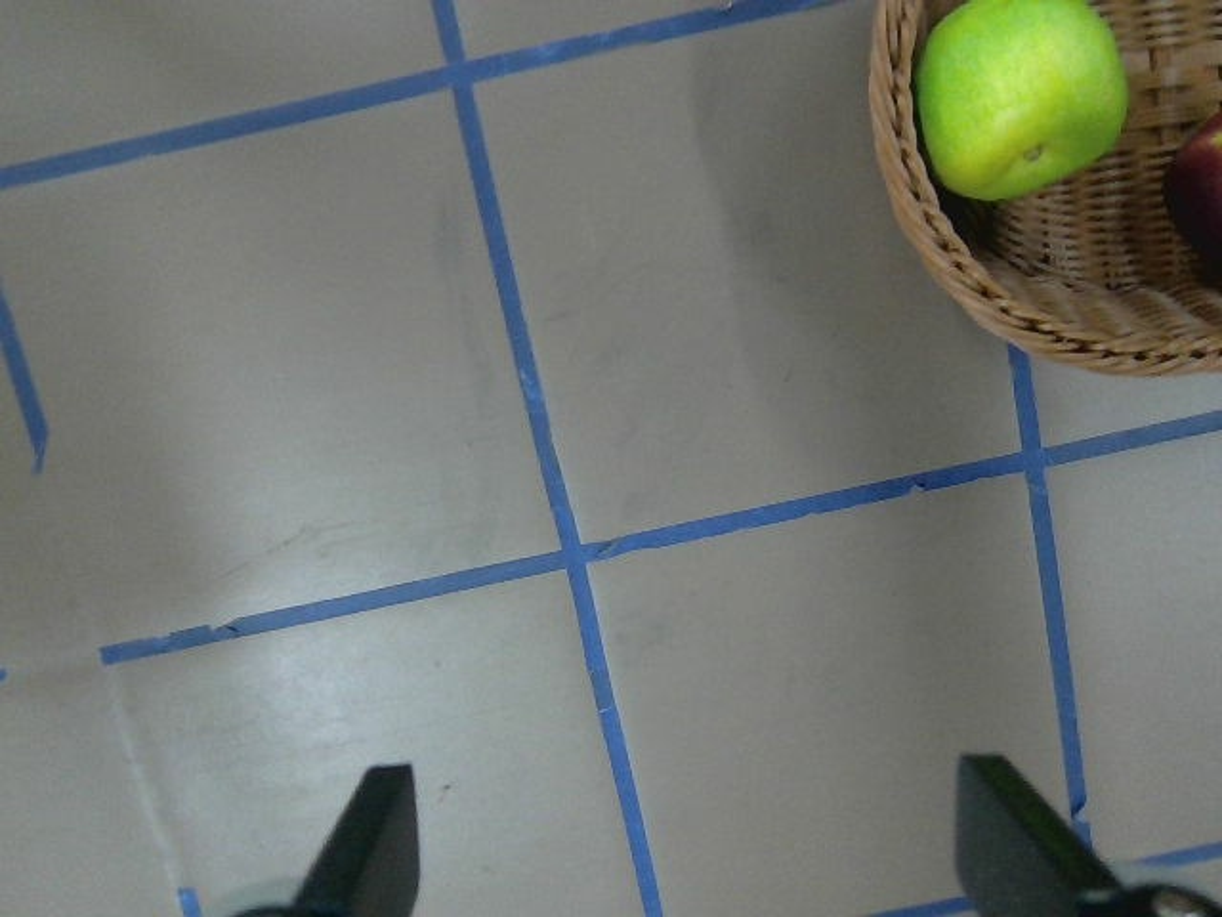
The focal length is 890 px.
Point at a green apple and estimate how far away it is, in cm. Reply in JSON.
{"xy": [1016, 92], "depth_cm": 34.4}
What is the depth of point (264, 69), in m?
0.404
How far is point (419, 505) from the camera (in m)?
0.439
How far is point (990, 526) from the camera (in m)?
0.446
